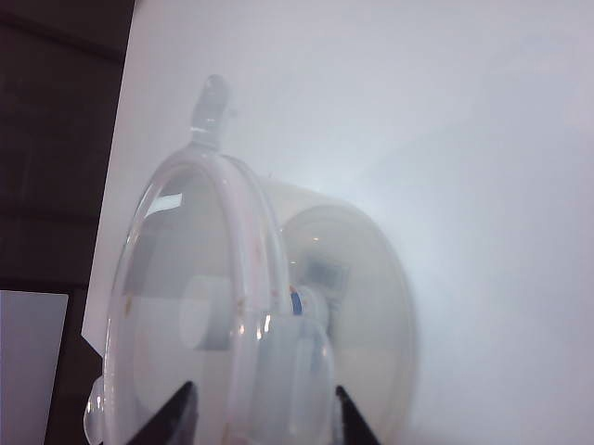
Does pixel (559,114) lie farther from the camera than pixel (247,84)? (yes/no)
No.
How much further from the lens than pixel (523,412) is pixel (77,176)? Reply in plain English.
My estimate is 1989 millimetres.
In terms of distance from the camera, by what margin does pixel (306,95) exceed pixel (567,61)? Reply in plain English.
The gap is 124 millimetres.
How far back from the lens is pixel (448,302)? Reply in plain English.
Estimated at 159 millimetres.
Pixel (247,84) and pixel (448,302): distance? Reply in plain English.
Roughly 245 millimetres in a straight line.
